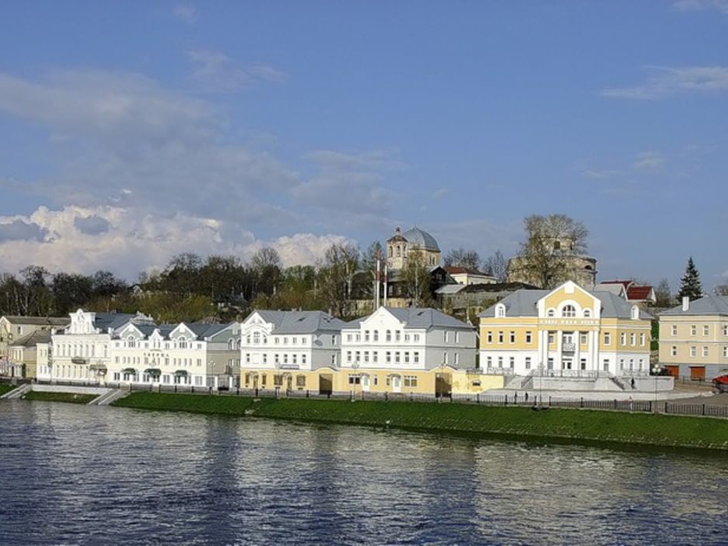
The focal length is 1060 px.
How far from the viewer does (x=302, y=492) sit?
136ft

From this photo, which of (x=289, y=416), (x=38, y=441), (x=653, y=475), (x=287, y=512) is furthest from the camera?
(x=289, y=416)

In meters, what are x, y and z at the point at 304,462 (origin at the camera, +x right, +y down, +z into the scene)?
(-2.75, 8.80, 49.22)

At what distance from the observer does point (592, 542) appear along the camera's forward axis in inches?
1328

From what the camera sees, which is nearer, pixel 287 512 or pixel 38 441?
pixel 287 512

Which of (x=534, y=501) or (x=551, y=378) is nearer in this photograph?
(x=534, y=501)

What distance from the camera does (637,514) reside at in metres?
37.9

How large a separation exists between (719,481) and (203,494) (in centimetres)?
2135

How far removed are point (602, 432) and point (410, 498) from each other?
2206 cm

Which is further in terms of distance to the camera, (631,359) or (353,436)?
(631,359)

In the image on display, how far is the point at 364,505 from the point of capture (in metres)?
39.2

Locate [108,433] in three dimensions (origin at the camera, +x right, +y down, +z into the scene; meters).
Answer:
(-14.97, 9.38, 61.86)

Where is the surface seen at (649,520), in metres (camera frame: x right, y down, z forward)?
(9.83, 8.53, 36.96)

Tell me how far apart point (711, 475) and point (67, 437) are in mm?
34145

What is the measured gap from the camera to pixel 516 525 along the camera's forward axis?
35.9m

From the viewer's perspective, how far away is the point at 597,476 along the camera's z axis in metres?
46.1

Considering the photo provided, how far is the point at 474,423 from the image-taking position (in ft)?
211

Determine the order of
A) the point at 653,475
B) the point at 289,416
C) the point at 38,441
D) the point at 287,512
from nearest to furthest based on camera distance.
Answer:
the point at 287,512, the point at 653,475, the point at 38,441, the point at 289,416

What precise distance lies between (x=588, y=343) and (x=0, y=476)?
149ft

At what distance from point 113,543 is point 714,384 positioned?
54.0m

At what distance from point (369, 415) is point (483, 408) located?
26.4ft

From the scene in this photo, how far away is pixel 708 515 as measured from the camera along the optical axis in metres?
37.8

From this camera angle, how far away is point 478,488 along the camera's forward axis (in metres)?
42.5
